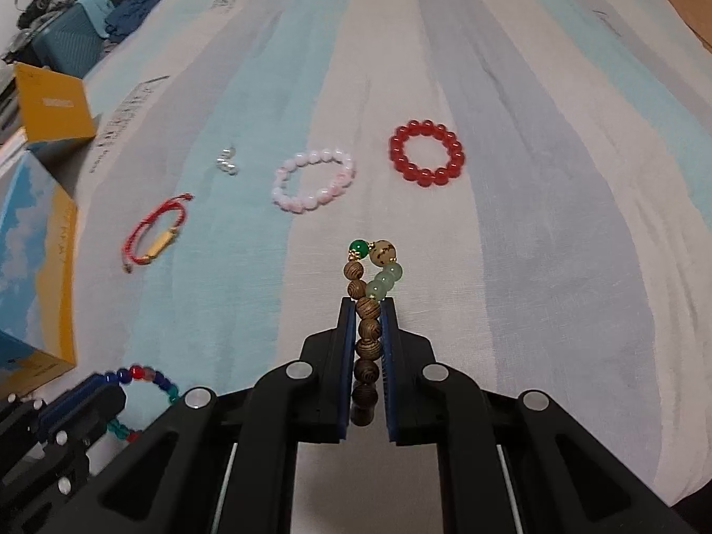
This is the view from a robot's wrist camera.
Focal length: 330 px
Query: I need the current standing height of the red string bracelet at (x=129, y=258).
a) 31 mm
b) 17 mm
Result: b)
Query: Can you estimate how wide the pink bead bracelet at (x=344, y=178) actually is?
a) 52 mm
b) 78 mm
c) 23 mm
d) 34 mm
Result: b)
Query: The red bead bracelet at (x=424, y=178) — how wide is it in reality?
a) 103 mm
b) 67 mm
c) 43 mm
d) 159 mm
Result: b)
